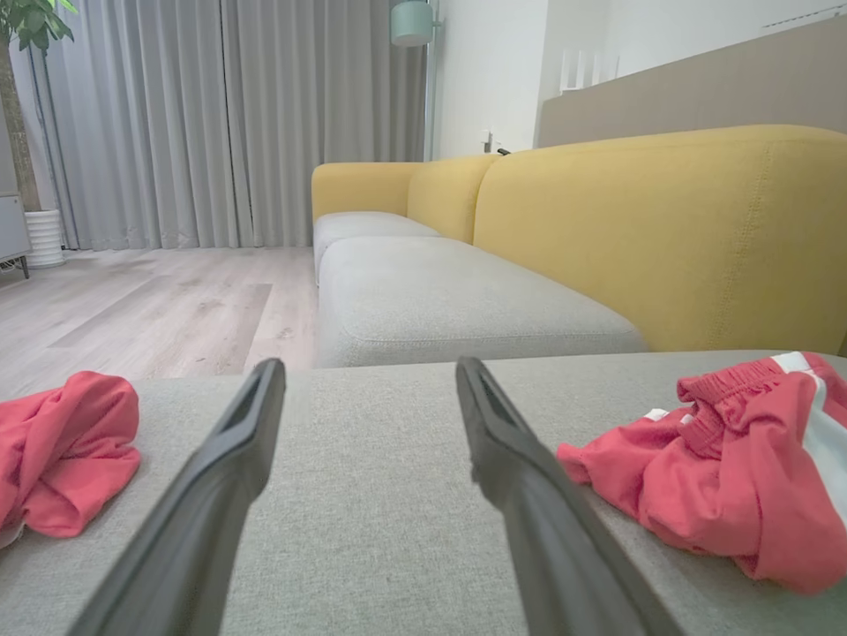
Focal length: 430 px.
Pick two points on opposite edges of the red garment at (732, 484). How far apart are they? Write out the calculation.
Actual size ≈ 11.5 cm
Edge pixels: (697, 377), (764, 578)
Size in pixels = √((764 - 697)² + (578 - 377)²) = 212 px
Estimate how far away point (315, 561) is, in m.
0.237
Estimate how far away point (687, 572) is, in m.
0.237
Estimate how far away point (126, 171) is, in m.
3.287
